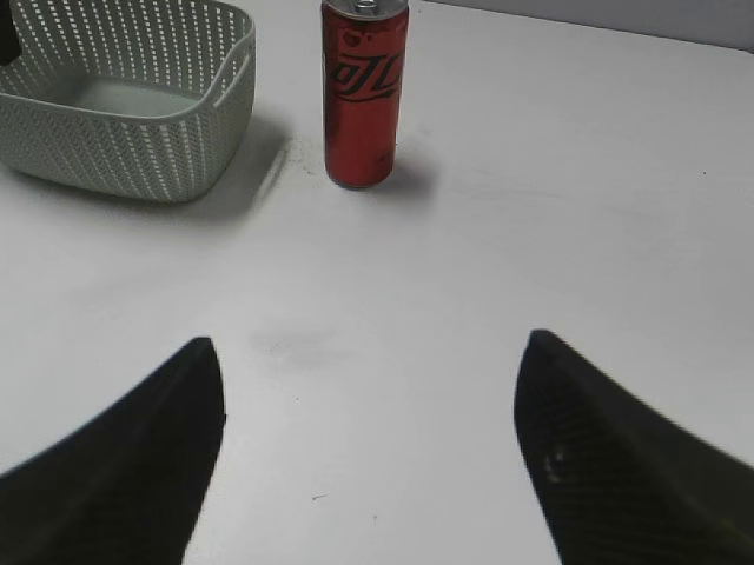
TCP to the cola along tool axis = 29.0 cm.
shift to point the jaws at the cola = 0.0 cm left and 1.7 cm up.
